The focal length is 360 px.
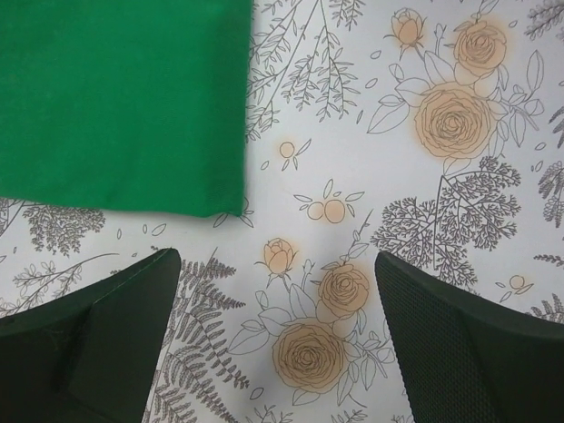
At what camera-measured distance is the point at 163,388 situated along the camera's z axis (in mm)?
197

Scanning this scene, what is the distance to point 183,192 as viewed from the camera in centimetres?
17.7

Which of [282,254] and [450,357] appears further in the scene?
[282,254]

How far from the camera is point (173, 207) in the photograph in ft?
0.59

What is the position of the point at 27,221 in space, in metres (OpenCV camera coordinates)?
(-0.148, 0.006, 0.203)

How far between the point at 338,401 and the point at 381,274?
0.304 feet

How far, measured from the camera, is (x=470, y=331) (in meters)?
0.08

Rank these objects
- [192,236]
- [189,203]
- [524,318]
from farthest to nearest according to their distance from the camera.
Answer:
1. [192,236]
2. [189,203]
3. [524,318]

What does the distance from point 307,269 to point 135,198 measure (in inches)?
3.84

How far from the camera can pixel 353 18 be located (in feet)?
0.63

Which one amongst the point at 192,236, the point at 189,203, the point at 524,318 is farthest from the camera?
the point at 192,236

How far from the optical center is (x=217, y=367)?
7.70 inches

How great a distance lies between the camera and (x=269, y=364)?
0.19 metres

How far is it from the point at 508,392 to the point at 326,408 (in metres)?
0.15

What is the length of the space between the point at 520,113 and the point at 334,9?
0.11m

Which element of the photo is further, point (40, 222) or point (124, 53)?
point (40, 222)

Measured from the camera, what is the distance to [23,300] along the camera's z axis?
203mm

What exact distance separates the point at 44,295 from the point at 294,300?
0.14 meters

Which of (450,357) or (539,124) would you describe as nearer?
(450,357)

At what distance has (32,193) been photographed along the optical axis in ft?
0.61

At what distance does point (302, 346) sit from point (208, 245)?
0.247 feet

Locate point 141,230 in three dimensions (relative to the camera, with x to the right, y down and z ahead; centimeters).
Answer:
(-7.9, 1.0, 19.9)

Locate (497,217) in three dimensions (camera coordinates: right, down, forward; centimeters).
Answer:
(11.3, 0.3, 18.6)
